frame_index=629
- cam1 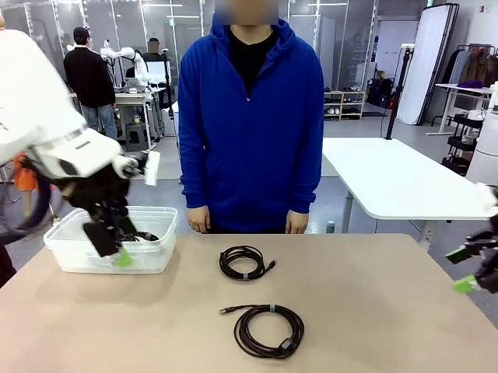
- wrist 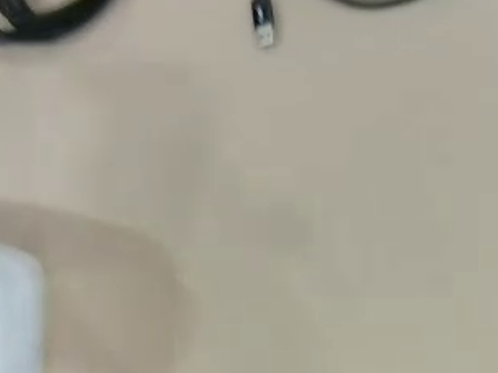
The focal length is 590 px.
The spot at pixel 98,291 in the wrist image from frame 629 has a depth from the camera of 16.7 in.
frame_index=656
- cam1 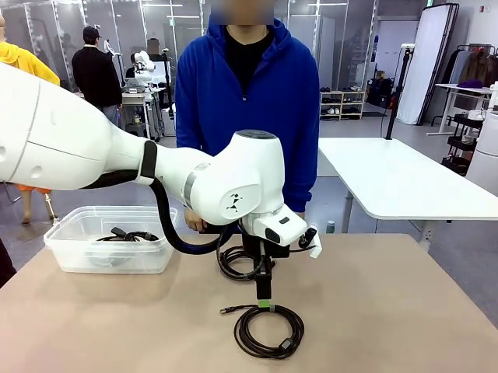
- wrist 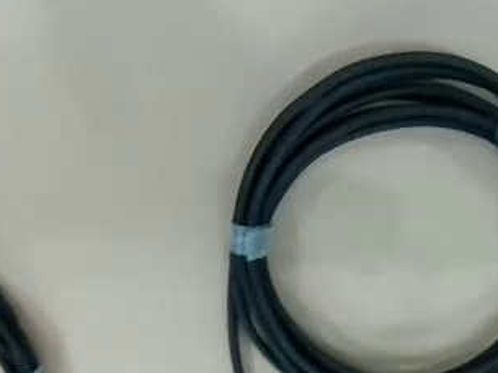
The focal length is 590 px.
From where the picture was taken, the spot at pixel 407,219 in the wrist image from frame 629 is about 14.8 in away.
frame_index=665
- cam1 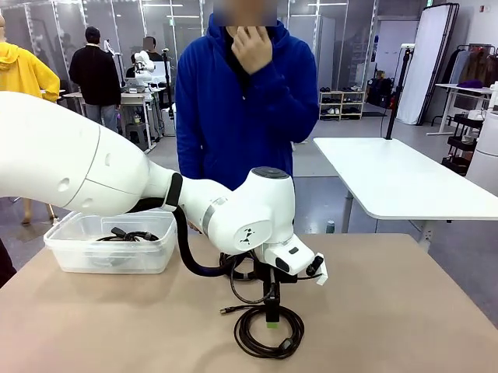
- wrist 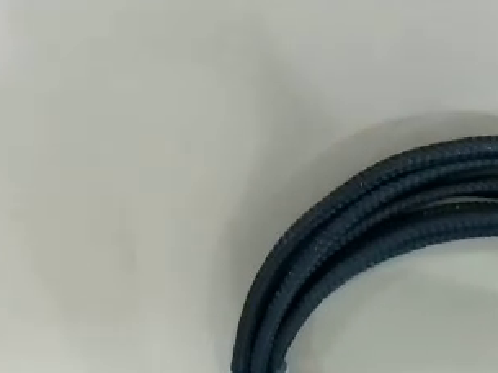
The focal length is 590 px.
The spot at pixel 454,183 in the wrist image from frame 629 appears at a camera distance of 14.5 in.
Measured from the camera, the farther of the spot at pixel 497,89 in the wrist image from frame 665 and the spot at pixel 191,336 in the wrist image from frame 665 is the spot at pixel 191,336 in the wrist image from frame 665.
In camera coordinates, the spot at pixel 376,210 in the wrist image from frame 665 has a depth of 5.4 in.
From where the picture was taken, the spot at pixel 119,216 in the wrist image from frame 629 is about 16.6 in away.
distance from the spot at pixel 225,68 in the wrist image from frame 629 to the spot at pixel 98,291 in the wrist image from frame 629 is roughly 7.3 in
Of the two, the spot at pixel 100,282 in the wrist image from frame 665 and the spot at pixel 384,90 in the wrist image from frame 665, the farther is the spot at pixel 100,282 in the wrist image from frame 665.
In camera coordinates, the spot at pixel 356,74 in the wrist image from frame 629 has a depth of 15.1 in.
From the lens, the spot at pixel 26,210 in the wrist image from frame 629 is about 17.3 in away.
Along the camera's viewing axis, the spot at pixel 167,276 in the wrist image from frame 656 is 9.5 in out.
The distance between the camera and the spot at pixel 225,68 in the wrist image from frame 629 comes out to 15.9 in.
